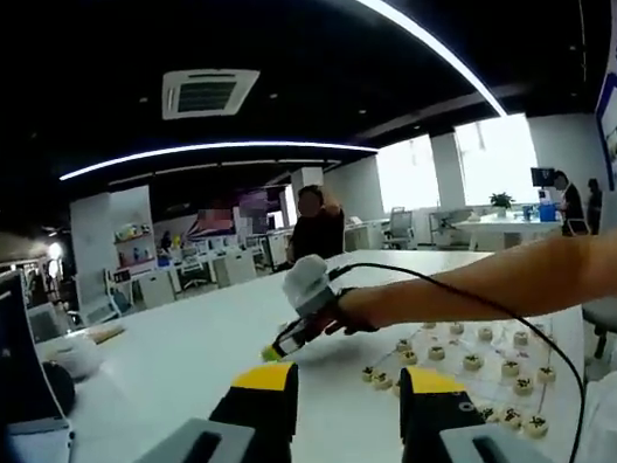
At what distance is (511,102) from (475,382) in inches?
193.70

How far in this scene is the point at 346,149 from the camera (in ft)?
18.936

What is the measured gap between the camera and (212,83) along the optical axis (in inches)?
77.59

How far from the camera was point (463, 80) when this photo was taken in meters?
2.637

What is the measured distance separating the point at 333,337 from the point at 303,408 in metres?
0.201

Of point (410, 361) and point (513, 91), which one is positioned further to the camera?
point (513, 91)

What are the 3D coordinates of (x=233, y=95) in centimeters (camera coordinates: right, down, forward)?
(-85.3, -147.9, 230.7)

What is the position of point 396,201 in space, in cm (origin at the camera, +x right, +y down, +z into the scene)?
(206.7, -73.3, 557.4)

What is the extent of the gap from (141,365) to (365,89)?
12.460 ft

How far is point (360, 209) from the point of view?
20.895ft

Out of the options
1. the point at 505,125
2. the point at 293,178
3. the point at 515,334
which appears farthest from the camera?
the point at 293,178

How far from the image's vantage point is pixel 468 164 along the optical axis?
398.7 cm

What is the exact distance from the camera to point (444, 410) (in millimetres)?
58

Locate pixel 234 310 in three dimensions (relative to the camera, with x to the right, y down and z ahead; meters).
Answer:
(-0.237, 0.239, 0.721)

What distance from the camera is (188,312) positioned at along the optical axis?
0.753 meters

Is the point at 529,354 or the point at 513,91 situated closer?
the point at 529,354

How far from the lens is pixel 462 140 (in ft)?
13.141

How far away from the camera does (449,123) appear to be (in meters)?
4.123

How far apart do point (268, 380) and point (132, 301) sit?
3775mm

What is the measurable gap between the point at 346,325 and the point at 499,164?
4832 millimetres

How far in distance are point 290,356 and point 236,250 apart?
9.835ft

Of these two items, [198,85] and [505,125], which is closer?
[198,85]

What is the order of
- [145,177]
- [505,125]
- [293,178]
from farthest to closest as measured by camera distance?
[293,178] → [145,177] → [505,125]
